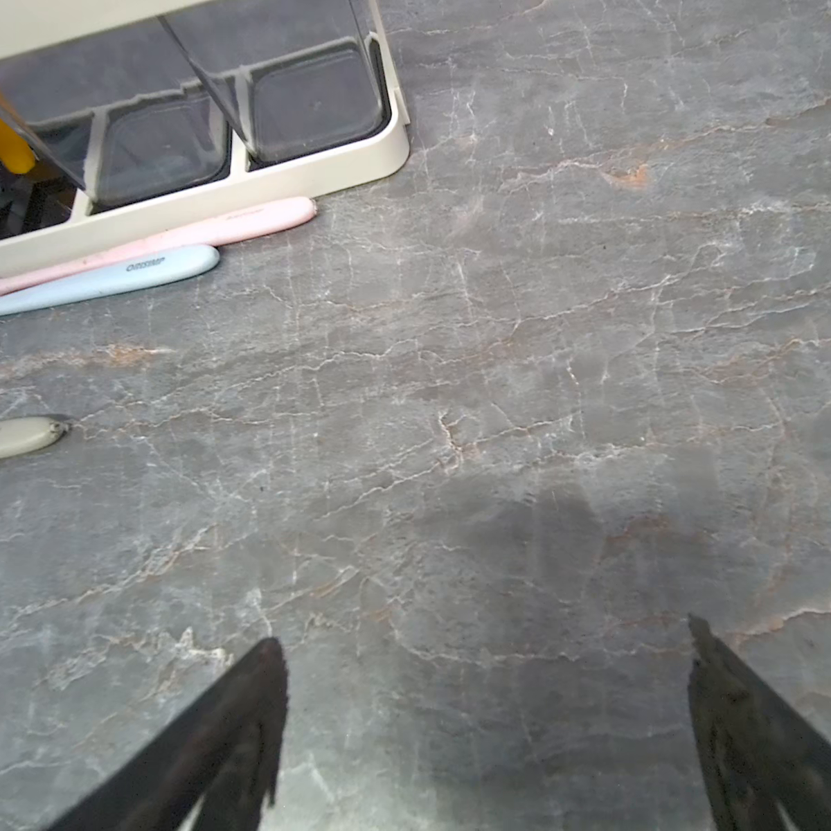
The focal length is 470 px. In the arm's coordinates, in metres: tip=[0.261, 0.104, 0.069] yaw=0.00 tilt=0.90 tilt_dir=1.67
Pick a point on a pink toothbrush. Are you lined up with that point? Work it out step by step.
Pink toothbrush: pixel (174, 241)
Going straight down, the gripper lands at: (509, 658)
Gap right in the picture ≈ -0.155 m
Gap up in the picture ≈ 0.164 m
Picture right, in the arm's axes = (cos(yaw), sin(yaw)) = (cos(0.00), sin(0.00)) = (1.000, 0.000)
Picture up, in the arm's axes = (-sin(yaw), cos(yaw)) = (0.000, 1.000)
Move = gap right × picture right + gap up × picture up = -0.155 × (1.000, 0.000) + 0.164 × (0.000, 1.000) = (-0.155, 0.164) m
New position = tip + move = (0.261, 0.104) + (-0.155, 0.164) = (0.106, 0.268) m
Distance to move = √((-0.155)² + 0.164²) = 0.226 m
Lined up (within 0.02 m)? 0.226 ≥ 0.02, so no
